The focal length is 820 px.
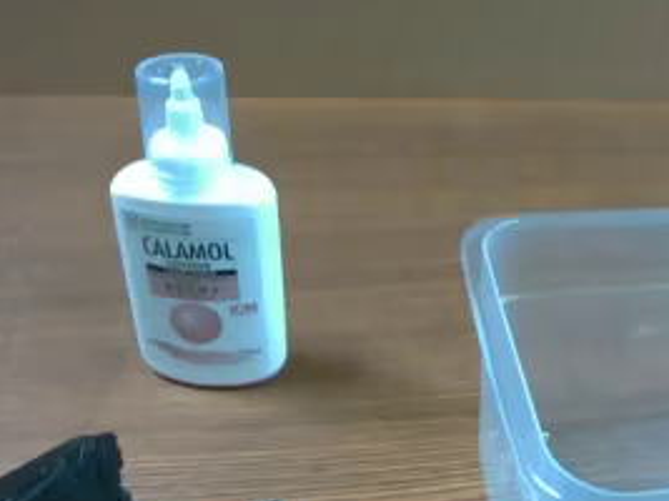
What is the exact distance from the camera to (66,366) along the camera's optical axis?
385mm

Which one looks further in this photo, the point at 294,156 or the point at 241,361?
the point at 294,156

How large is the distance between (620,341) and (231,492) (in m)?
0.158

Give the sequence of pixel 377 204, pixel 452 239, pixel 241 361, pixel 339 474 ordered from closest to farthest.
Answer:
pixel 339 474 < pixel 241 361 < pixel 452 239 < pixel 377 204

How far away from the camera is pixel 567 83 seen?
0.615 metres

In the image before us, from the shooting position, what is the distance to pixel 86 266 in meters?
0.450

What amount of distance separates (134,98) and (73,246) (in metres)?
0.195

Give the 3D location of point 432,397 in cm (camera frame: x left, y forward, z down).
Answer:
(-4.3, 35.5, 6.3)

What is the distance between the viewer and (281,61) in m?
0.614

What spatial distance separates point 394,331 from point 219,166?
0.127 m

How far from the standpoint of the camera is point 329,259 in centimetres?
44.7

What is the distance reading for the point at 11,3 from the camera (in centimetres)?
60.0

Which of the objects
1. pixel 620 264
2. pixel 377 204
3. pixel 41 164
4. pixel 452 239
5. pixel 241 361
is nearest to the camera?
pixel 620 264

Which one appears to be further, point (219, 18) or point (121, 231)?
point (219, 18)

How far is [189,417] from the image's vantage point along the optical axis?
0.355 metres

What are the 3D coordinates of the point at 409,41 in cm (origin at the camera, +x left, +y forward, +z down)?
(-5.6, 60.0, -15.5)

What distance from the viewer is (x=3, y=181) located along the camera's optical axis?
0.527 metres

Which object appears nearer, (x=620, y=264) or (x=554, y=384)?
(x=620, y=264)

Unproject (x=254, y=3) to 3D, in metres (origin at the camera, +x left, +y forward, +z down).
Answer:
(0.055, 0.590, -0.175)

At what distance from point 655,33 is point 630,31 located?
0.069 ft

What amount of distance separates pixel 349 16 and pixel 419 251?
0.226 m

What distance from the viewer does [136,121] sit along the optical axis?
595 mm

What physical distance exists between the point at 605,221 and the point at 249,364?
161 millimetres
